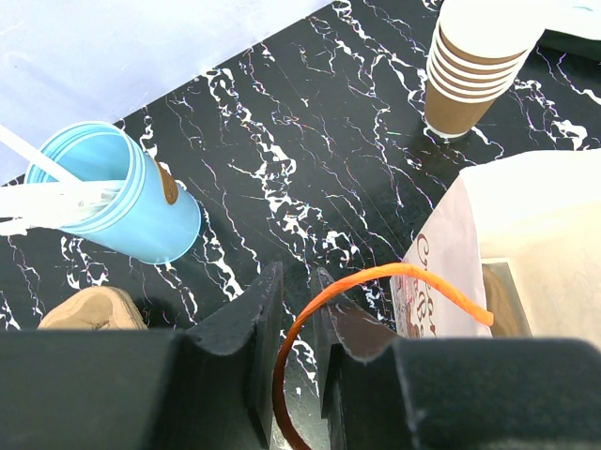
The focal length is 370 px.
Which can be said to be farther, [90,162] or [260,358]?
[90,162]

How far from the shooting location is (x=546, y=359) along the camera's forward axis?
33mm

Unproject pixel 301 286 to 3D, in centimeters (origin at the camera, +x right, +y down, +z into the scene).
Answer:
(0.0, 6.7, 42.5)

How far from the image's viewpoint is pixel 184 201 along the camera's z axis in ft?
1.393

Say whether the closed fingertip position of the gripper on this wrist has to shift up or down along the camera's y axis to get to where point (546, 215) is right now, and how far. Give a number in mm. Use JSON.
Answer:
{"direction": "up", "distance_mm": 27}

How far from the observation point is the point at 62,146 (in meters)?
0.351

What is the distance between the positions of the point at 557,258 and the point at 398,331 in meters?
0.159

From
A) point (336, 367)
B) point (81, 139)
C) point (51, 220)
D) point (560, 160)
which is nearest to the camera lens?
point (336, 367)

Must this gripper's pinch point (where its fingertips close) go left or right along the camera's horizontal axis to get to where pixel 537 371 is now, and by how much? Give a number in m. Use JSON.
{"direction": "right", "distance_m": 0.023}

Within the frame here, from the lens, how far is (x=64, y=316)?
0.384m

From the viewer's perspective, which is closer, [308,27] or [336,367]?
[336,367]

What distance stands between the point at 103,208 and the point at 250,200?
0.188 metres

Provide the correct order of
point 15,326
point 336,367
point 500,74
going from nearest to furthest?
point 336,367
point 500,74
point 15,326

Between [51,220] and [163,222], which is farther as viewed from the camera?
[163,222]

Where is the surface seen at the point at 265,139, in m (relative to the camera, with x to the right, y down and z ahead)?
(-0.049, -0.120, 0.490)

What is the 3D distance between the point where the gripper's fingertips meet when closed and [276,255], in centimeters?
29.2

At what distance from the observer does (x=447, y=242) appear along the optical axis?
17.9 centimetres

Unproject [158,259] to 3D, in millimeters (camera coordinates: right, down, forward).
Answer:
(-173, 37, 441)

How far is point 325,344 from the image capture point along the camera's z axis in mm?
100

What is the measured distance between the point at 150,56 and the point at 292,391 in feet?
1.472

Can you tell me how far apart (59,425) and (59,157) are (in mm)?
400

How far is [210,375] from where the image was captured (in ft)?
0.155

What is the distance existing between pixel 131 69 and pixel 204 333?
500mm

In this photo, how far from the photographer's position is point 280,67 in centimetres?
52.3

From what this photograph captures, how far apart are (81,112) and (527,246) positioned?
0.548 metres

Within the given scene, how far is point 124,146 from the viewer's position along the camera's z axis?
1.194ft

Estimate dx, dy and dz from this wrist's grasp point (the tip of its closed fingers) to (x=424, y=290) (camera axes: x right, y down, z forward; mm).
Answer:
(81, 21, 87)
